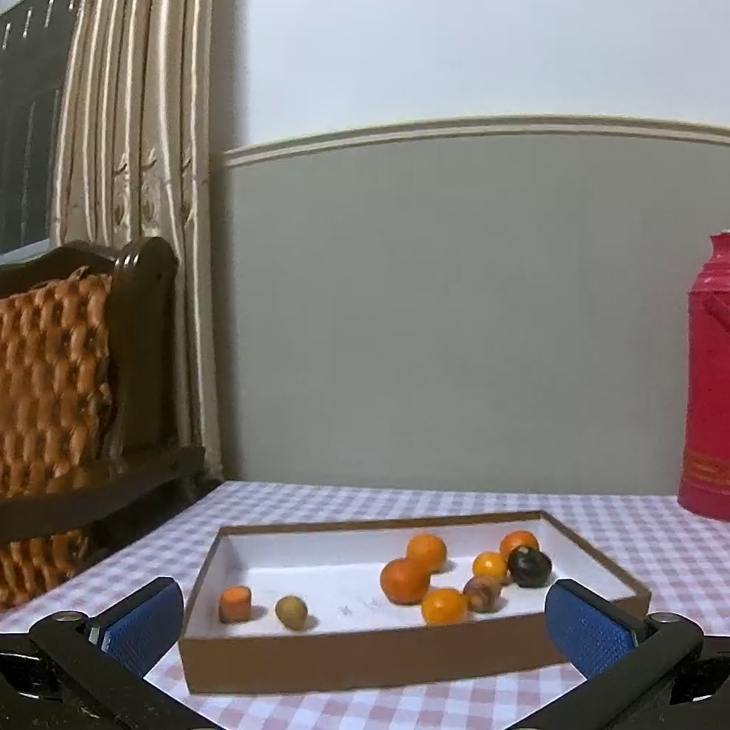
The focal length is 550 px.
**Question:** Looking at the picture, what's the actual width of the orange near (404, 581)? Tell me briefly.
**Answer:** Best guess: 4.1 centimeters.

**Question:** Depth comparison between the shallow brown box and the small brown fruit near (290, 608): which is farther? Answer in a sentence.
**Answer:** The small brown fruit, it's more distant.

